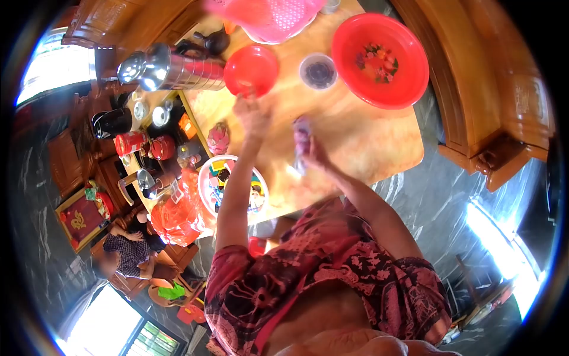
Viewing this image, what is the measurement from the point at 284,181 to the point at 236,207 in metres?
0.33

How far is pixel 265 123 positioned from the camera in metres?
0.45

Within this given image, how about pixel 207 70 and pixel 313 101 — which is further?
pixel 313 101

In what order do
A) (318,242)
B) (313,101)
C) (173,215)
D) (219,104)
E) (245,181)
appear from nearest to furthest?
(318,242), (245,181), (313,101), (219,104), (173,215)

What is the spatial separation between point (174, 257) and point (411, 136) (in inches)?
84.58

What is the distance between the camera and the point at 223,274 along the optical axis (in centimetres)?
25.4

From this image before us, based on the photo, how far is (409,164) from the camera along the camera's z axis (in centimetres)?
57.5

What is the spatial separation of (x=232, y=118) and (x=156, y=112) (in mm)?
382

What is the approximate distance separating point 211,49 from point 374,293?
784 millimetres

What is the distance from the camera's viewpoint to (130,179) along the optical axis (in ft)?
2.34

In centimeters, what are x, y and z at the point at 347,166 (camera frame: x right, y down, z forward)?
(22.3, -4.3, 61.7)

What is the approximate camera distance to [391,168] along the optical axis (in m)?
0.59

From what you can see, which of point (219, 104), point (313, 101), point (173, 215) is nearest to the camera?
point (313, 101)

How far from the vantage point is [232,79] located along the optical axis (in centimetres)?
53.5

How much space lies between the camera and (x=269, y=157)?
670 millimetres

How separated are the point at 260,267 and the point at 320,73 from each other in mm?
504

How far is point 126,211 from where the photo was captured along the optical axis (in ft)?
4.32

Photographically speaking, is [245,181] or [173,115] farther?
[173,115]

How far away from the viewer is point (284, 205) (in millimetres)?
716

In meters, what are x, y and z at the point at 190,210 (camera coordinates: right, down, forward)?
(-0.440, 0.151, 0.767)

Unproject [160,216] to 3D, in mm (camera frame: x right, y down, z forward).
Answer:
(-652, 197, 784)

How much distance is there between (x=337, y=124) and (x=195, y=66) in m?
0.47

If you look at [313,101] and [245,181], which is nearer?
[245,181]
